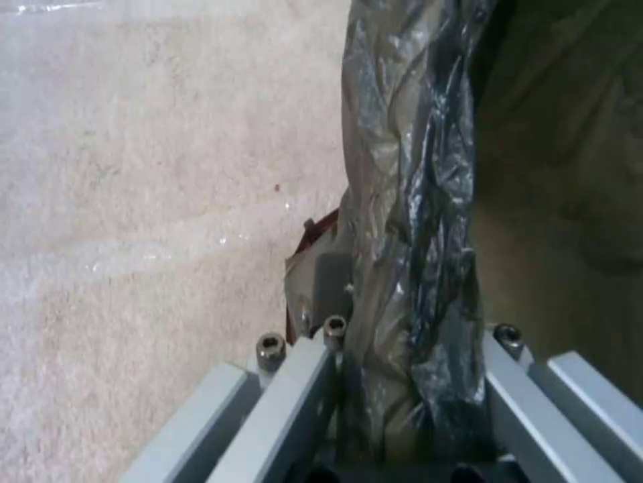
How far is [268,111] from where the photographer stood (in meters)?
0.512

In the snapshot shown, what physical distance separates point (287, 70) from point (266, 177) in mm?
176

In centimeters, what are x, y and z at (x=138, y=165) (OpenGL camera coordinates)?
(-24.9, 8.3, -44.8)

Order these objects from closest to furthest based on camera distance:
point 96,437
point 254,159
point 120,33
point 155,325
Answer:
point 96,437, point 155,325, point 254,159, point 120,33

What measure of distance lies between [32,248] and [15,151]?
0.415 ft

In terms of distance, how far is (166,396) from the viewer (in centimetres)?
34.0

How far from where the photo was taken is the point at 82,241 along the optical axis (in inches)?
15.63

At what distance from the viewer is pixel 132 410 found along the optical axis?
0.332 metres

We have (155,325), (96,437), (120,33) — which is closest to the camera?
(96,437)

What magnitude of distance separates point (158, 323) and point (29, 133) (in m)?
0.294

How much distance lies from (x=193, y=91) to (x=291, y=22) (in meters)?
0.213

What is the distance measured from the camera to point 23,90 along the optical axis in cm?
47.7

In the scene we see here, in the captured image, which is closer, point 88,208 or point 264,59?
point 88,208

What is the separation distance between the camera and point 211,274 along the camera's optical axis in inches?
15.71

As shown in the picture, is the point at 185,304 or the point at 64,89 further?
the point at 64,89

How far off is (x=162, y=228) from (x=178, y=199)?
37 millimetres

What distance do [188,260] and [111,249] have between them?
0.093 meters

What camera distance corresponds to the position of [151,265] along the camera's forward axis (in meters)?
0.395

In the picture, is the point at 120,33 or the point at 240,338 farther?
the point at 120,33

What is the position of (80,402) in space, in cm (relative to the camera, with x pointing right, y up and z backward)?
(-24.3, -11.8, -33.0)

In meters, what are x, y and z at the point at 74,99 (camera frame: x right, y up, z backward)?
(-0.363, 0.162, -0.480)

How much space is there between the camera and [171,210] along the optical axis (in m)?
0.427

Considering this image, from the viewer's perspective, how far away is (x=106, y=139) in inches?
18.07
